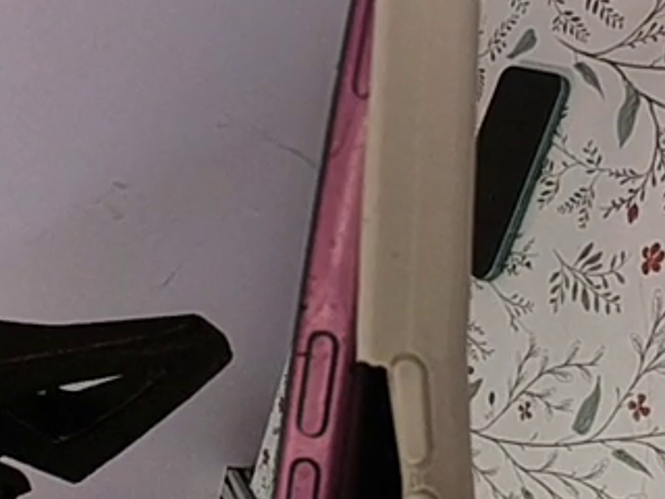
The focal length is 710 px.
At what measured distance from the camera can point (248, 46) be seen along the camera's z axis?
0.69 meters

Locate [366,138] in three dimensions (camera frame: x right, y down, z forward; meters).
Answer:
(0.004, -0.012, 0.074)

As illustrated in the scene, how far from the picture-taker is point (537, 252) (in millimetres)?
432

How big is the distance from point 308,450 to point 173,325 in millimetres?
74

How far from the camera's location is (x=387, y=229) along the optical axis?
0.07m

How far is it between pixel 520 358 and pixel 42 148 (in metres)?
0.48

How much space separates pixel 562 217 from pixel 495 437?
145 millimetres

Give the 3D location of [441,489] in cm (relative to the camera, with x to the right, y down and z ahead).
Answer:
(1.1, 2.6, 7.2)

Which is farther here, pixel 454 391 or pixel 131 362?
pixel 131 362

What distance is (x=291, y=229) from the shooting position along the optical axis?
76.5cm

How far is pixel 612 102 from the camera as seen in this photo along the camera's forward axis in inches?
15.59

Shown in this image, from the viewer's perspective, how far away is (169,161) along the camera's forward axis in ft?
2.29

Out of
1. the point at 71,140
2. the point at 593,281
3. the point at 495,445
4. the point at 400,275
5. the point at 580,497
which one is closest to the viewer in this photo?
the point at 400,275

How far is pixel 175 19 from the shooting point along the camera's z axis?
65.9 cm

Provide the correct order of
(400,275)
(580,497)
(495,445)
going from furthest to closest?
(495,445) > (580,497) > (400,275)

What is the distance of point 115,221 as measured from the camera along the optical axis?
69.1cm

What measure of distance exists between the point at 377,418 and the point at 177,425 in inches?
29.43

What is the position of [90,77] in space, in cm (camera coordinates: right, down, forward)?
(-23.6, -15.9, 64.4)

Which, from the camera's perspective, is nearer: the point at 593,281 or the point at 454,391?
the point at 454,391

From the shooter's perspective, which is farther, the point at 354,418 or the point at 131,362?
the point at 131,362

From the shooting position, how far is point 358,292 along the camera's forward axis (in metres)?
0.07

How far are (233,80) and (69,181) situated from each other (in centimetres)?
19.3

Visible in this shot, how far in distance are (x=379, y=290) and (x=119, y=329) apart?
0.09 m
